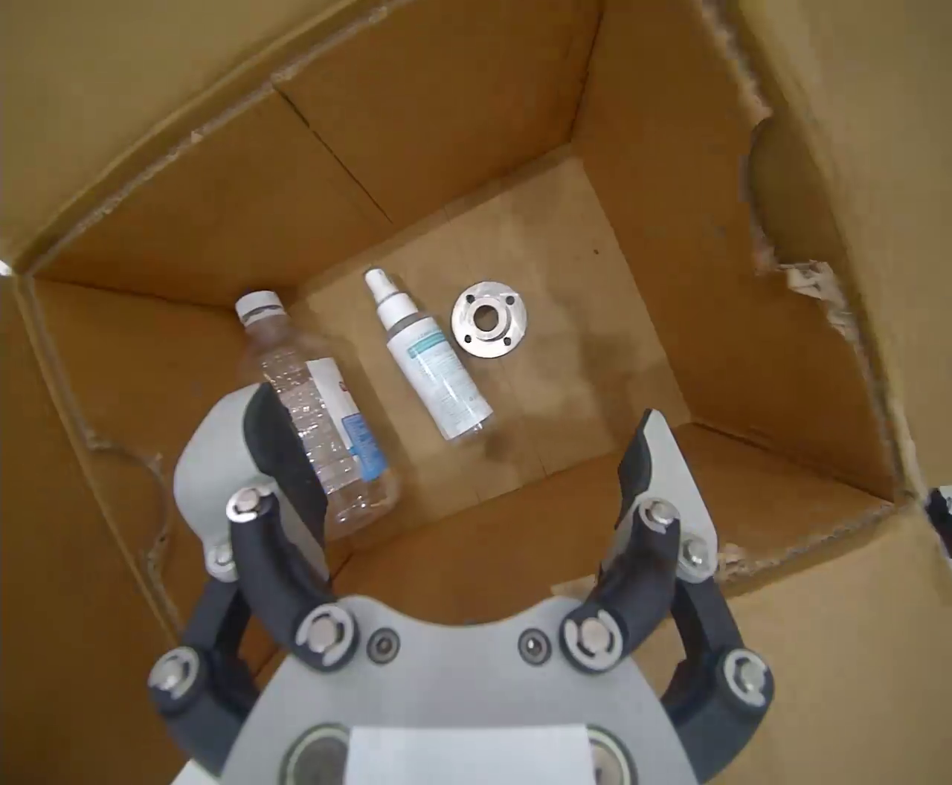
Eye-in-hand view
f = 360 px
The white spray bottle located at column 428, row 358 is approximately 38 millimeters in width.
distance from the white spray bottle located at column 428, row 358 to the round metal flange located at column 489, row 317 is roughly 61 millimeters
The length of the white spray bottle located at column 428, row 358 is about 140 millimeters.
